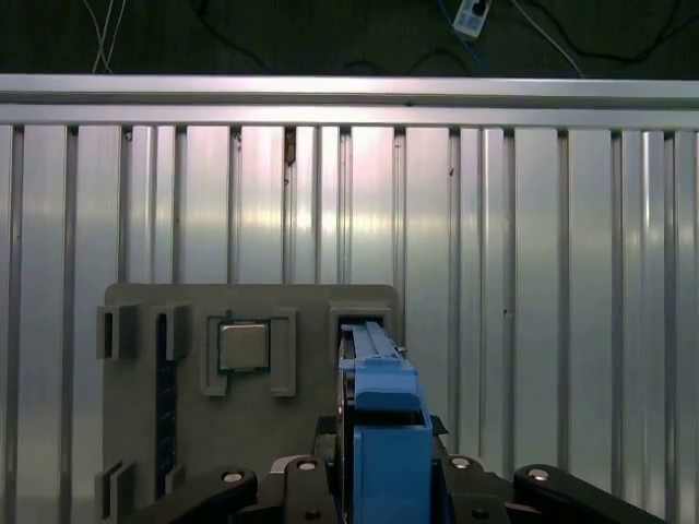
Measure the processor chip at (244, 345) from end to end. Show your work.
Physical span ≈ 3.4 cm
Edges: (244, 321), (244, 371)
Span in the image = 371 - 321 = 50 px
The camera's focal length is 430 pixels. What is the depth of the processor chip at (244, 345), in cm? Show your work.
Distance = focal length * physical span / span in the image = 430 * 3.4 / 50 = 29.2 cm
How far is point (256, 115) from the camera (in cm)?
31.4
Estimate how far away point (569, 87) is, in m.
0.315
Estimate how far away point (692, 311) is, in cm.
31.2
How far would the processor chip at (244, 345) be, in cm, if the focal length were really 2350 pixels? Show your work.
Distance = focal length * physical span / span in the image = 2350 * 3.4 / 50 = 159.8 cm
